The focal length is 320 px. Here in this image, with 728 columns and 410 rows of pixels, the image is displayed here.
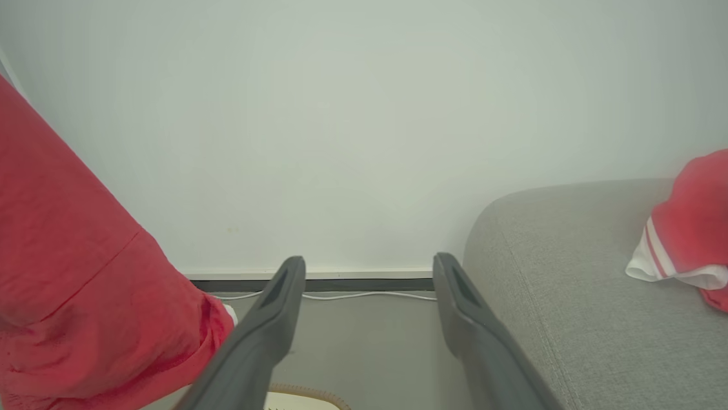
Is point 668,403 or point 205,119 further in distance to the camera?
point 205,119

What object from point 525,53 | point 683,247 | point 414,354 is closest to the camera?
point 683,247

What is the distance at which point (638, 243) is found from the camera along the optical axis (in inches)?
12.18

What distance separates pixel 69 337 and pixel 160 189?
711 mm

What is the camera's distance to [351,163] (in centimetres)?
70.0

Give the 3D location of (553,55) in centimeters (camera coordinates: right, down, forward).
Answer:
(31.9, -25.2, 55.3)

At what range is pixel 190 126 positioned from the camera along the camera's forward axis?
70.8cm

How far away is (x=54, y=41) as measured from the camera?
653 mm

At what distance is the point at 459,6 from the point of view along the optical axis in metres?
0.541

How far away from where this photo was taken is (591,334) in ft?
0.832

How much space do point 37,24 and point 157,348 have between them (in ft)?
2.670

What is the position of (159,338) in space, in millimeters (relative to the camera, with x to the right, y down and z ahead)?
(-151, 98, 224)

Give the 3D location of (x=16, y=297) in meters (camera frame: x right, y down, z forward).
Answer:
(-0.191, 0.050, 0.162)

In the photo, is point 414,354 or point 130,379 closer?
point 130,379

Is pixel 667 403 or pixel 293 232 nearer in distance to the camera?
pixel 667 403

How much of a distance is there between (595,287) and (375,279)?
0.586 meters

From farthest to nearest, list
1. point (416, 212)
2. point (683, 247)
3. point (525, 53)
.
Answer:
point (416, 212)
point (525, 53)
point (683, 247)

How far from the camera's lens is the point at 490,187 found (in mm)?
683

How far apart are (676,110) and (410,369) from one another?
0.686 meters

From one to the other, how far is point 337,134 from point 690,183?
542mm

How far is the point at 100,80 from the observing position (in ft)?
2.241

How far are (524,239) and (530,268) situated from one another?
0.186 feet

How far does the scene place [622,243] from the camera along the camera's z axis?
32.8 cm
